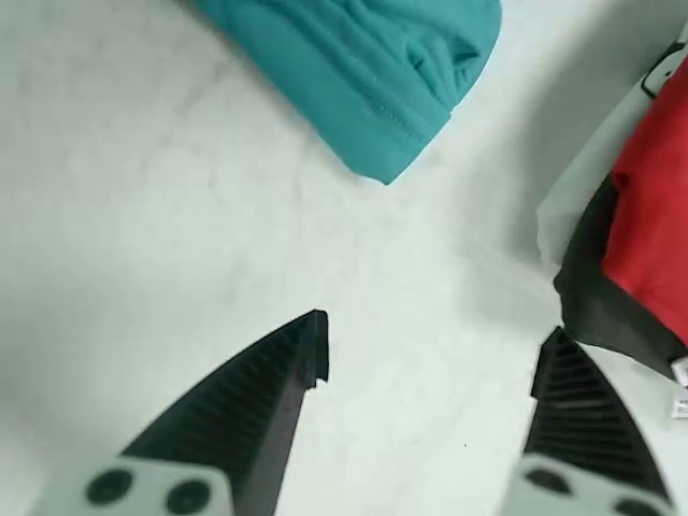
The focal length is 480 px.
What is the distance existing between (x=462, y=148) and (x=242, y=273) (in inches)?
4.36

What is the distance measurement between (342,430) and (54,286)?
0.470 feet

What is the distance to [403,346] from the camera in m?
0.23

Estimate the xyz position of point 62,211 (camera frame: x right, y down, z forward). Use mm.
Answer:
(-121, -20, 203)

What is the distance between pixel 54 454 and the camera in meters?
0.22

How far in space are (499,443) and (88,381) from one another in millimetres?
194

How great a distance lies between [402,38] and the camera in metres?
0.19

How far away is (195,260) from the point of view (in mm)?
211

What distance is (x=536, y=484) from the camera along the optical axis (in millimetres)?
73

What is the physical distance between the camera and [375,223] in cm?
21.4

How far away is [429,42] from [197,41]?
0.09m

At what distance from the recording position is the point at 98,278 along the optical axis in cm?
20.9

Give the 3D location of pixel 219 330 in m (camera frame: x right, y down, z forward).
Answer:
(-0.061, 0.032, 0.218)

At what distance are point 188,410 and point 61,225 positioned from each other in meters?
0.15

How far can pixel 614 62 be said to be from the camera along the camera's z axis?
0.21 metres

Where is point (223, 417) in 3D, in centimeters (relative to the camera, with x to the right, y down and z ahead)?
(-2.5, 3.0, 9.1)

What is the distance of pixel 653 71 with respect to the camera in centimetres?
19.6

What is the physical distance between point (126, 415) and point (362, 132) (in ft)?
0.54
